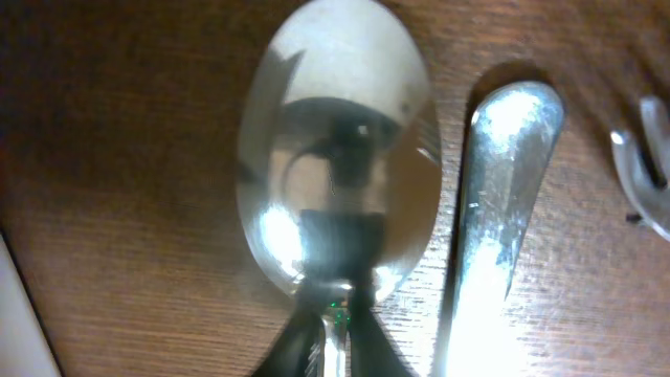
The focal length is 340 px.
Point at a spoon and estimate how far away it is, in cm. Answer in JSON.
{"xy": [340, 179], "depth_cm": 7.6}
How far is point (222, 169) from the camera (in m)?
0.08
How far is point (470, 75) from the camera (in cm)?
7.0
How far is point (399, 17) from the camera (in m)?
0.07
